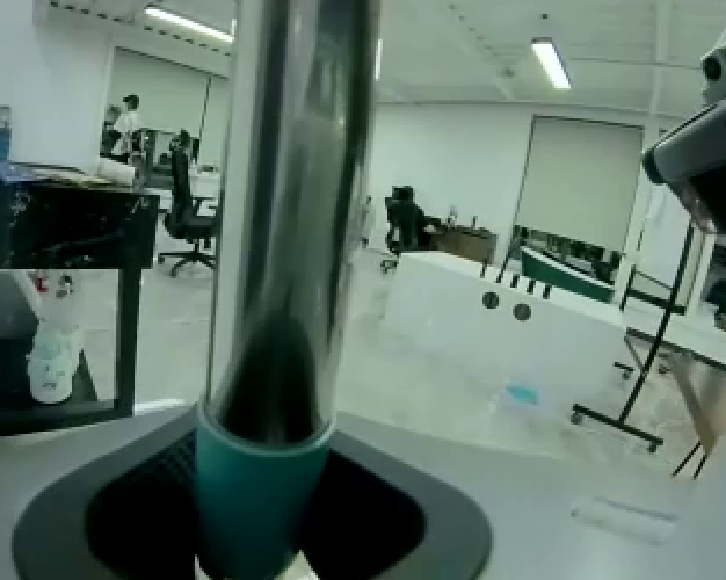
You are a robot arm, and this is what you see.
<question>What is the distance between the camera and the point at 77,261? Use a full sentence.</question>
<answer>The scene depth at the point at 77,261 is 0.5m.</answer>
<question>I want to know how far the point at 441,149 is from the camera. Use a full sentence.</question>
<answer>The depth of the point at 441,149 is 5.3m.</answer>
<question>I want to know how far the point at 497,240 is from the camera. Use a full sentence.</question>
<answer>From the lens, the point at 497,240 is about 5.4m away.</answer>
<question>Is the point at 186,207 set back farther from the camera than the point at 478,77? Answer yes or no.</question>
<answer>No</answer>
